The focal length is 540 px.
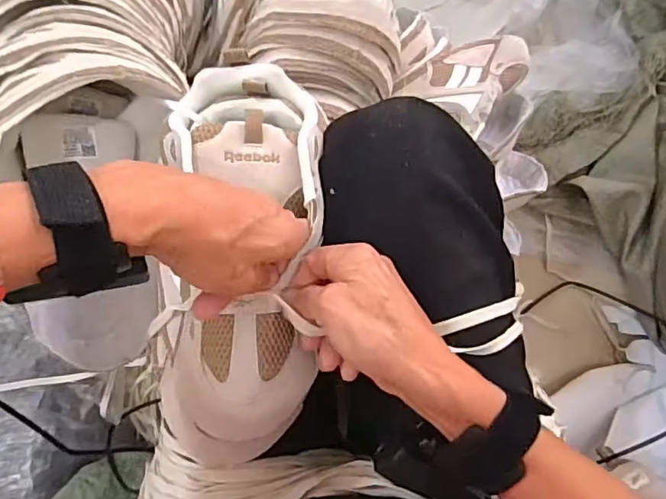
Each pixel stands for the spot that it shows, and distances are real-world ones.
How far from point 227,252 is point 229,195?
0.030m

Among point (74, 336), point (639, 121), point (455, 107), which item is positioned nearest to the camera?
point (74, 336)

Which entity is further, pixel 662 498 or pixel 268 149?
pixel 662 498

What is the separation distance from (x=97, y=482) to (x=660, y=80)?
89.6 centimetres

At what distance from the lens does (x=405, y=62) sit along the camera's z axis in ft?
1.951

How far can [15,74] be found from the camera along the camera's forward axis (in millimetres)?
361

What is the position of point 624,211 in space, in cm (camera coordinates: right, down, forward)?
(40.0, -5.2, 74.2)

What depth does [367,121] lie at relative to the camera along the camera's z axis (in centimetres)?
35.0

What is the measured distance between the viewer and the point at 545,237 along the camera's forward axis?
78.6 centimetres

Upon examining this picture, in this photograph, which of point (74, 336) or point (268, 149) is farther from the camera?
point (74, 336)

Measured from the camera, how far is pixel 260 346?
336 millimetres

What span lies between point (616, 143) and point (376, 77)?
0.447 meters

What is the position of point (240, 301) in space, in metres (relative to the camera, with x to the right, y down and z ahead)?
(-0.059, 0.033, 0.343)

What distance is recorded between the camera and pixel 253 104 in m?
0.381

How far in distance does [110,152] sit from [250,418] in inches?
9.78

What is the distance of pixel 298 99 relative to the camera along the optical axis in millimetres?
387

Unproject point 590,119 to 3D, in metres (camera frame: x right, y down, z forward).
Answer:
(0.375, -0.189, 0.786)

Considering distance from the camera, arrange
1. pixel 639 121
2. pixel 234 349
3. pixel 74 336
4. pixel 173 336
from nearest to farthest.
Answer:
pixel 234 349, pixel 173 336, pixel 74 336, pixel 639 121

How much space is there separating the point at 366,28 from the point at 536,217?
0.427 metres

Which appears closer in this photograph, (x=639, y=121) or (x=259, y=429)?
(x=259, y=429)

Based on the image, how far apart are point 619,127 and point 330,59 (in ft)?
1.621

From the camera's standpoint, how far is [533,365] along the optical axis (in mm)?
785

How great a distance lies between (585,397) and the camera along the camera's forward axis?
75.6cm
